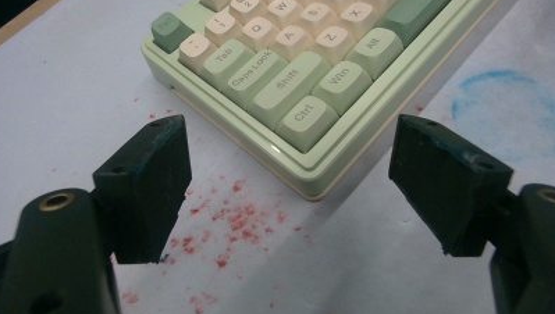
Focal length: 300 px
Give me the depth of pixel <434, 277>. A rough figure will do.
0.11 meters.

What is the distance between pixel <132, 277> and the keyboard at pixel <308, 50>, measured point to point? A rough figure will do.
0.14 meters.

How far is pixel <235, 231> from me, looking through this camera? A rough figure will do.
0.14 meters.

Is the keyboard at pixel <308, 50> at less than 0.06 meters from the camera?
No.

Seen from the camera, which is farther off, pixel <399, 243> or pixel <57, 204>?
Pixel <399, 243>.

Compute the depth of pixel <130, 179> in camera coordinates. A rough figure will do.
0.07 meters.

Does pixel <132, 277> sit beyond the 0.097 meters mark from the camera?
Yes.

